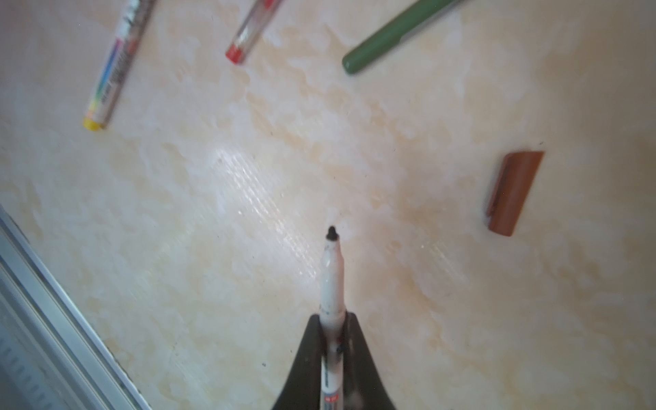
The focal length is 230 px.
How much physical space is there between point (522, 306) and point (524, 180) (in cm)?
7.2

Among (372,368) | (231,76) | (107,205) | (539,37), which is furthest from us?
(107,205)

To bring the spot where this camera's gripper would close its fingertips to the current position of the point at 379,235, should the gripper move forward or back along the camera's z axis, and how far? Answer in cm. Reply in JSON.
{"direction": "forward", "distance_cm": 4.8}

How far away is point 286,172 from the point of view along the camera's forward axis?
0.484 feet

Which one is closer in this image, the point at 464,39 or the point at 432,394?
the point at 464,39

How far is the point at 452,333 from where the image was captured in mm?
144

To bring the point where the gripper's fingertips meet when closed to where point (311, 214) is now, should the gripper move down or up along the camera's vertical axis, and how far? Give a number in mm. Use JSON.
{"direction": "up", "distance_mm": 41}

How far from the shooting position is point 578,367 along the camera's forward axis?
134 mm

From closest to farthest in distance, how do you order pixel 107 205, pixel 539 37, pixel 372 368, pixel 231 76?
pixel 372 368 → pixel 539 37 → pixel 231 76 → pixel 107 205

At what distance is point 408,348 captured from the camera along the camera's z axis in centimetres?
15.0

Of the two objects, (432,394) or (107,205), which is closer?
(432,394)

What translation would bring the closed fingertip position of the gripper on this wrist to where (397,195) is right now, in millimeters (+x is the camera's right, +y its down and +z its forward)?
(40, -52, 42)

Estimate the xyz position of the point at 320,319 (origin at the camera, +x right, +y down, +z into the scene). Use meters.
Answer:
(-0.004, 0.045, 0.090)

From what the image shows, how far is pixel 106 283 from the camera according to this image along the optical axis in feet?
0.621

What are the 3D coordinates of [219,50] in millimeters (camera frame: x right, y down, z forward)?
(-69, -86, 144)

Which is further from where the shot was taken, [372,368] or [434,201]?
[434,201]

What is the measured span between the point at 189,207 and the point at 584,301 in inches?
9.87

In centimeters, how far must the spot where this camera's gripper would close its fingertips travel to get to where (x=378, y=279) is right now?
6.0

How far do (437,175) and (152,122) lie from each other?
0.192 metres

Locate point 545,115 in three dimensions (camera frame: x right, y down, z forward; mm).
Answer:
(112, -39, 119)

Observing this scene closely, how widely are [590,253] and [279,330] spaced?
193 mm

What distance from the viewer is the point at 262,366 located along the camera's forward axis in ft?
0.568

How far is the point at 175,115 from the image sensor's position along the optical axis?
15.6cm

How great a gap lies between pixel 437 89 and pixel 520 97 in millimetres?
41

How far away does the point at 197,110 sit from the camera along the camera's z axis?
152 millimetres

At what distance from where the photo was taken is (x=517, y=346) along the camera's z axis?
0.452ft

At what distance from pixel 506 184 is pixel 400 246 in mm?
63
